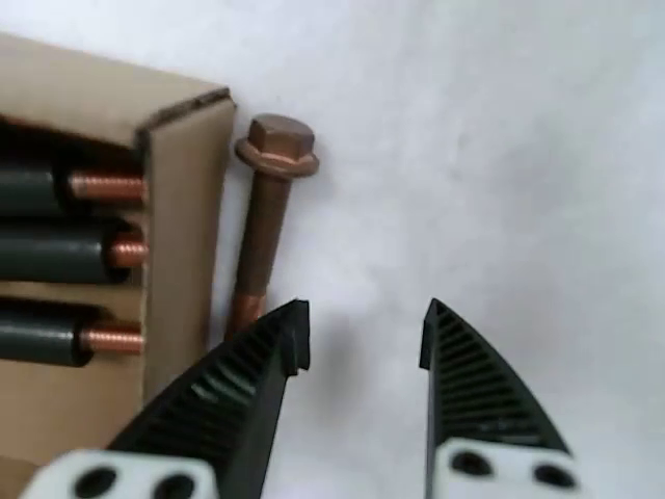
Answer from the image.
Input: Give an estimate of the distance between the cardboard box located at (181, 208) and the copper bolt located at (265, 222). In millimeters, please.
Output: About 27 mm apart.
Input: How far off is the copper bolt located at (265, 222) from whoever took this picture, in millimeters?
Output: The copper bolt located at (265, 222) sits about 132 mm away.
Input: What is the distance between the camera and the cardboard box located at (181, 208), in millimeters?
Output: It's roughly 110 mm from the lens.
